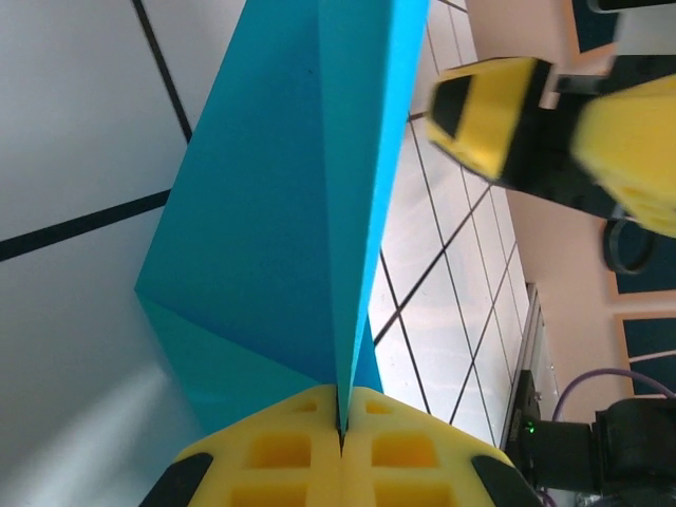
Taking depth into account, what's the distance between the spot at pixel (x=78, y=355) and the paper near (x=285, y=201)? Report lengths in cm. 6.0 centimeters
What's the depth to the spot at pixel (x=563, y=290)? Report lengths in cm. 65.4 centimeters
In the actual world, the spot at pixel (x=568, y=466) is how far from the spot at pixel (x=563, y=290)? Report lengths in cm. 34.7 centimeters
